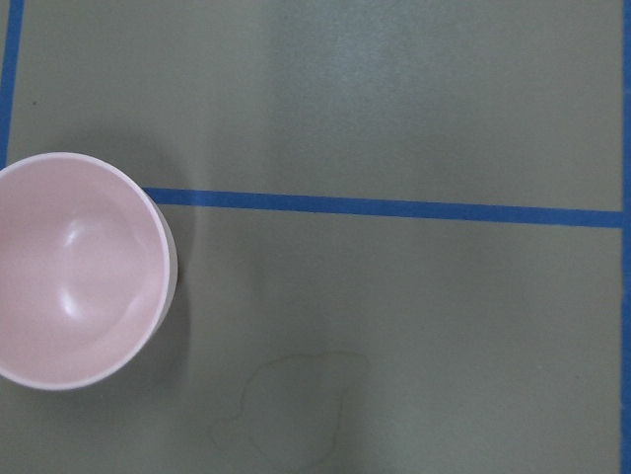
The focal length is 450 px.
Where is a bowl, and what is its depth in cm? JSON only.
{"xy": [89, 259], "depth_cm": 29.1}
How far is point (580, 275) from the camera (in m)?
0.28
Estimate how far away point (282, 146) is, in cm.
29.1
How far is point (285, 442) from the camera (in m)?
0.28
